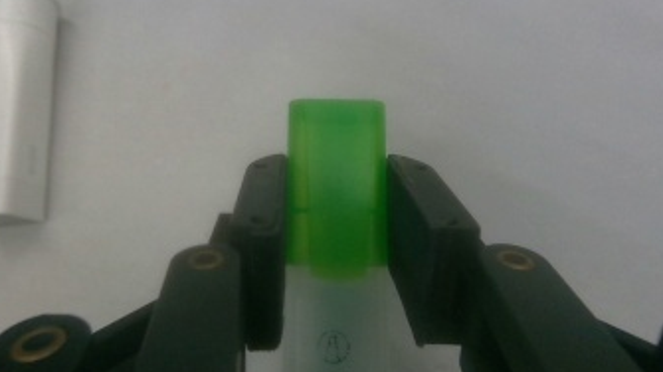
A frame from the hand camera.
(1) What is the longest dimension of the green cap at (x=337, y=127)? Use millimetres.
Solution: ~35 mm
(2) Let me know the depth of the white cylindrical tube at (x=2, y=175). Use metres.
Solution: ~0.135 m
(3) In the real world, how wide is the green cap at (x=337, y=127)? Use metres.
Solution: ~0.020 m
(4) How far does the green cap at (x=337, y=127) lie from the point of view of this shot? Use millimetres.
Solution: ~87 mm
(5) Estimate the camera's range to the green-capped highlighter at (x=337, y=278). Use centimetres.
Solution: ~8.5 cm
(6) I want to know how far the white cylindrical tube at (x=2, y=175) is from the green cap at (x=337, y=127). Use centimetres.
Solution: ~11.2 cm
